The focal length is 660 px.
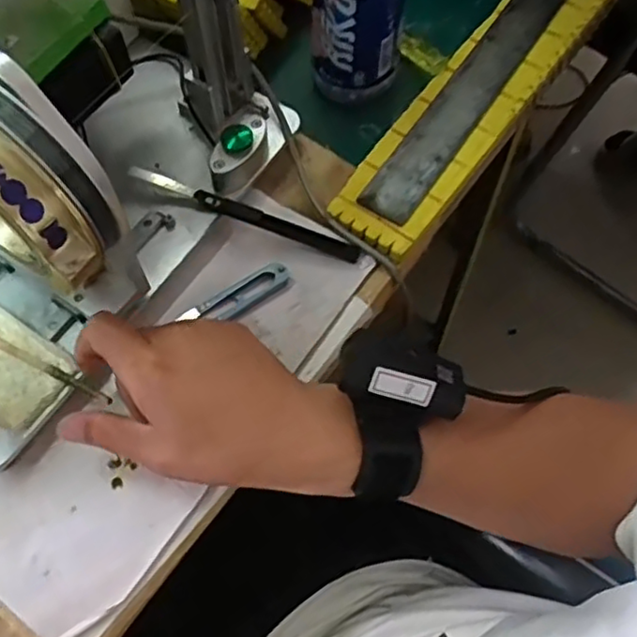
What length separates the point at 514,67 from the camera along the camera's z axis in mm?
559

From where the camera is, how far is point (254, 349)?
39.2 centimetres

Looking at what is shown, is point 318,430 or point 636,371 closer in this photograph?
point 318,430

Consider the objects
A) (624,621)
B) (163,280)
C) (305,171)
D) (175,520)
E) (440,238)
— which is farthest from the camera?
(440,238)

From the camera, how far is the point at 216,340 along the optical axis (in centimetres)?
38.0

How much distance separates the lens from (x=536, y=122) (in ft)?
4.22

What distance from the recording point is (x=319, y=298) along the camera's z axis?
0.47 m

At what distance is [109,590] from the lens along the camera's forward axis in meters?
0.38

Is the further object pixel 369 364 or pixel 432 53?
pixel 432 53

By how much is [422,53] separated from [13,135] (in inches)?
14.69

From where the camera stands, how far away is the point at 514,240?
119.1 cm

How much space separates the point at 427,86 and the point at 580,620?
0.40 metres

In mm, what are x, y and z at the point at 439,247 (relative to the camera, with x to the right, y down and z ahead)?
(207, -122, 1168)

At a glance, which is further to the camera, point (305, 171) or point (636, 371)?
point (636, 371)

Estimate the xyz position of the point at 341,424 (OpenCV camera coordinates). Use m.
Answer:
(0.013, 0.060, 0.369)

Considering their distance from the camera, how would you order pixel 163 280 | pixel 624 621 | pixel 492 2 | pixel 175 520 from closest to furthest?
1. pixel 624 621
2. pixel 175 520
3. pixel 163 280
4. pixel 492 2

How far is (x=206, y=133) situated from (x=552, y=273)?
0.86m

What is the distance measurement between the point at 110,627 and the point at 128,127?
0.36 meters

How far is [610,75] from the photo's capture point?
885 mm

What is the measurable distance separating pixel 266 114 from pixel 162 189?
0.11 metres

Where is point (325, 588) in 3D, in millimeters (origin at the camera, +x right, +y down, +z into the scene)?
(5, 212, 510)

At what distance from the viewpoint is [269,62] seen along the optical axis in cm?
57.9

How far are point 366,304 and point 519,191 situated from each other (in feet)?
2.59
